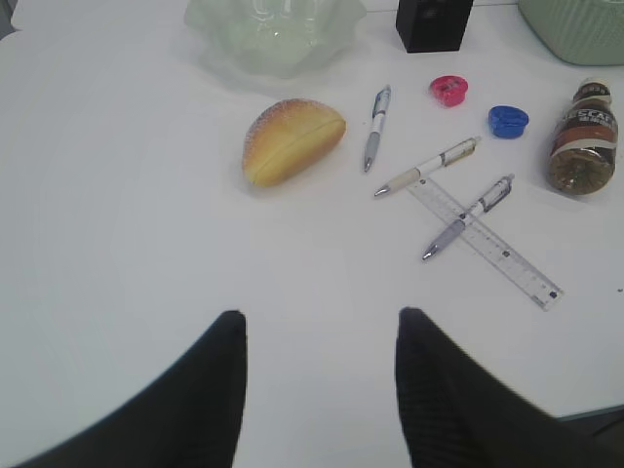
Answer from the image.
**How far away is the ruler at (533, 283) from the hand's fingertips (millimetres)? Roughly is fine. Say it as you would aloud.**
Three hundred forty-seven millimetres

**How far away is the bread at (295, 132) from the hand's fingertips (millimetres)? Roughly is fine. Say it as you would aloud.**
Three hundred forty-one millimetres

**How far away is the pen at (497, 194) from the hand's fingertips (millimetres)? Roughly is fine. Say it as you would aloud.**
Three hundred ninety-four millimetres

